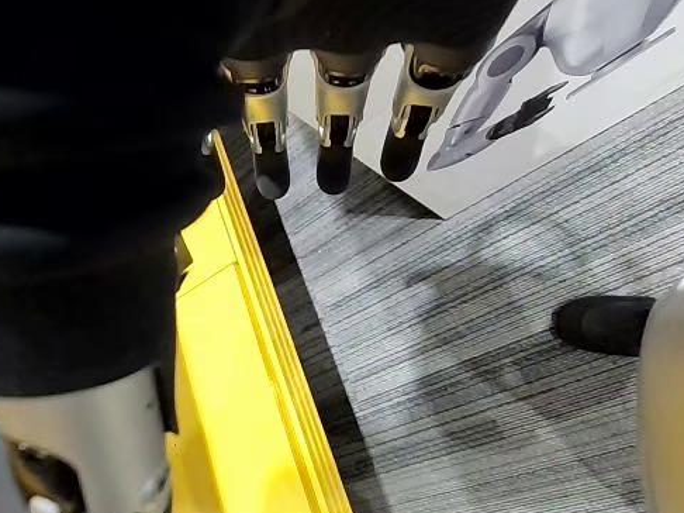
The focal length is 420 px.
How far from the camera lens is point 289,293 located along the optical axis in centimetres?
72.4

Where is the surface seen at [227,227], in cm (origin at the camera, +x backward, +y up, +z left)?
(-52.2, 3.6, 14.6)

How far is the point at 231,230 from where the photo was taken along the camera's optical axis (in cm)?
52.5

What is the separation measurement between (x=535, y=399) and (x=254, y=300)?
36.5 centimetres

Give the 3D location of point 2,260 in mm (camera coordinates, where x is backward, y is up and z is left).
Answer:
(-42, 0, 36)

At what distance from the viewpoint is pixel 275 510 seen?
457 mm

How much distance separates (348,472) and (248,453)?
237 millimetres

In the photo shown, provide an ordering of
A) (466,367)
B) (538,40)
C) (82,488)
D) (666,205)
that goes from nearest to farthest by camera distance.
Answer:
1. (82,488)
2. (538,40)
3. (666,205)
4. (466,367)

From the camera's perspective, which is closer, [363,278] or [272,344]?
[272,344]

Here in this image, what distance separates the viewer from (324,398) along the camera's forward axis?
682 mm

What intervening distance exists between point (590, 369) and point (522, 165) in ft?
0.817

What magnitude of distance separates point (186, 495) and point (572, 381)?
19.34 inches

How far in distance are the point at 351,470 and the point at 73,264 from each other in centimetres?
69.3

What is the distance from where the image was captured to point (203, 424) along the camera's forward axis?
0.512 metres

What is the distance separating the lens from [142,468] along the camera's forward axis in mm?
64

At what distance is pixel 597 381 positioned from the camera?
0.511 m

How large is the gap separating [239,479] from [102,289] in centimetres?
50.8

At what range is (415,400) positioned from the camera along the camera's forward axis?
61.0 centimetres

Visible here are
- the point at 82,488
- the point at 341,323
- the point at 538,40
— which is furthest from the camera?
the point at 341,323

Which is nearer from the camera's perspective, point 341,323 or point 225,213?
point 225,213

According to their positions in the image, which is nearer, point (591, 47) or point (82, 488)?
point (82, 488)

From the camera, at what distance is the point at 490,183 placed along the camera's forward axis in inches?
20.89

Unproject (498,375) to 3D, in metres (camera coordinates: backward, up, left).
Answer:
(-0.560, -0.153, -0.198)
